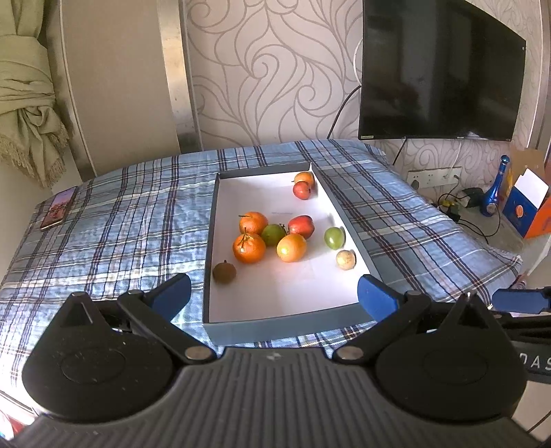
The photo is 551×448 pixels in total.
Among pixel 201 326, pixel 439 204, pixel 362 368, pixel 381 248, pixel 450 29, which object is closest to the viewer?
pixel 362 368

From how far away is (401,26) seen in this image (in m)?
0.495

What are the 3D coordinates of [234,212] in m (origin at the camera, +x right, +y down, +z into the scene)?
(-0.064, -0.007, 0.408)

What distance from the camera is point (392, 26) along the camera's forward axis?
0.495 metres

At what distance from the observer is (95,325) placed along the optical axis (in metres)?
0.063

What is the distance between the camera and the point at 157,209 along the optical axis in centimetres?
43.0

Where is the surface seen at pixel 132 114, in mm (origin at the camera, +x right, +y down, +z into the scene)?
(-371, -266, 558)

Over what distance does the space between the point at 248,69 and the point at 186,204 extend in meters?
0.411

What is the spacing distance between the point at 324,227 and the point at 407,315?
291 mm

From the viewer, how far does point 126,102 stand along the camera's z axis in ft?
1.763

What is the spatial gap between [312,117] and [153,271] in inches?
23.98

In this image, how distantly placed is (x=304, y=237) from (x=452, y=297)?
0.206m

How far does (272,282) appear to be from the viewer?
0.289m

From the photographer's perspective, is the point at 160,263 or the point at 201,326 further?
the point at 160,263

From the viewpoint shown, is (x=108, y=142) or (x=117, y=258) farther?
(x=108, y=142)

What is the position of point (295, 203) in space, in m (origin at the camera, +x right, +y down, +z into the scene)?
(0.033, -0.021, 0.416)

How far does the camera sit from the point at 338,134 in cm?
76.1

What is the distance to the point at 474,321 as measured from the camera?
64 millimetres

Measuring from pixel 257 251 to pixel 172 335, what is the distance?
0.766 ft

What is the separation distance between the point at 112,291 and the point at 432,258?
0.433 meters

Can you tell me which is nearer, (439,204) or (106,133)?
(106,133)

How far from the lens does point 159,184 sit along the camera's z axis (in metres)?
0.504

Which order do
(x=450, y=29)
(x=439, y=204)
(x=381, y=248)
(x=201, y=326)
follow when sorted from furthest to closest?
(x=439, y=204) → (x=450, y=29) → (x=381, y=248) → (x=201, y=326)
